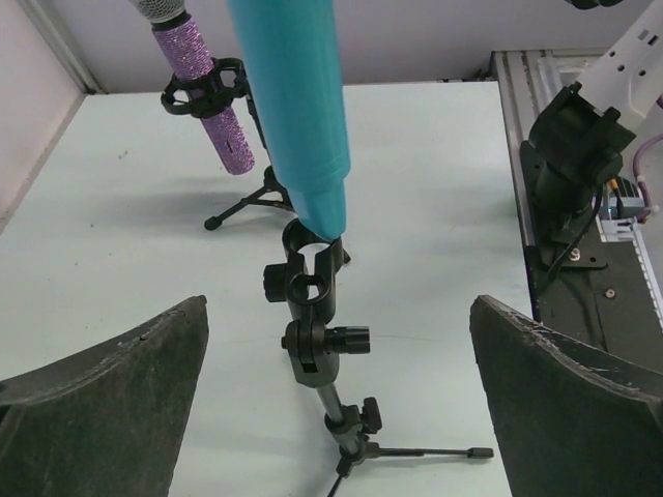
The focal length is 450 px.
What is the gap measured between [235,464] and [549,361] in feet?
1.333

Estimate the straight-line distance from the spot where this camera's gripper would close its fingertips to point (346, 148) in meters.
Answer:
0.062

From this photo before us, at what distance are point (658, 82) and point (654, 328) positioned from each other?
0.783 ft

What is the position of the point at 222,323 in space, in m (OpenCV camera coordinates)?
(-0.125, 0.086, 0.513)

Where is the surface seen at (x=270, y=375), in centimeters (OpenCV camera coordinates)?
(-6.4, 13.4, 47.1)

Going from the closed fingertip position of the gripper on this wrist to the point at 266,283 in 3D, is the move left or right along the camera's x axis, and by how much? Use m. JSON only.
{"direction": "left", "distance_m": 0.032}

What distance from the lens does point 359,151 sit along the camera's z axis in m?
0.637

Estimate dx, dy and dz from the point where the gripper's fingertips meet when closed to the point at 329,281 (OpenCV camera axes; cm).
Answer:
(-0.3, -0.5, 4.8)

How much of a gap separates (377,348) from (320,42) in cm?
37.6

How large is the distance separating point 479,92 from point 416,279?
34.3cm

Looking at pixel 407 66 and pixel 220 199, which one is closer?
pixel 220 199

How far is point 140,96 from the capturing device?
2.549 feet

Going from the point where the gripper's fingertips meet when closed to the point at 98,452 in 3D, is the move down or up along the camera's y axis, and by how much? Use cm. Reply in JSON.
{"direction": "down", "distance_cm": 1.9}

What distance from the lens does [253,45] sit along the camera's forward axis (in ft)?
0.455

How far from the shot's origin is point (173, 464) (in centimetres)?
11.9

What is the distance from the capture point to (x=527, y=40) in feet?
2.275

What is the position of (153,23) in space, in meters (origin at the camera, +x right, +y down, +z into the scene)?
(-0.165, -0.210, 0.416)

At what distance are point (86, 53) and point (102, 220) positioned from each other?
36.9cm

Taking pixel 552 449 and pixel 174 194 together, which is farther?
pixel 174 194

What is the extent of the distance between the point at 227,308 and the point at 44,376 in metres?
0.447

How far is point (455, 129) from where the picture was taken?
2.087ft

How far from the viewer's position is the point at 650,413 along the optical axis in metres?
0.061

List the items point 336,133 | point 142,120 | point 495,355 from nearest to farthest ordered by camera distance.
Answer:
point 495,355, point 336,133, point 142,120

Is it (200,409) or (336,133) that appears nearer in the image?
(336,133)

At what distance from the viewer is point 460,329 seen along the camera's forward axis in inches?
18.57

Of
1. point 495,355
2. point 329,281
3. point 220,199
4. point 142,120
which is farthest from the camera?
point 142,120

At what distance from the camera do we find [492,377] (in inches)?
4.89
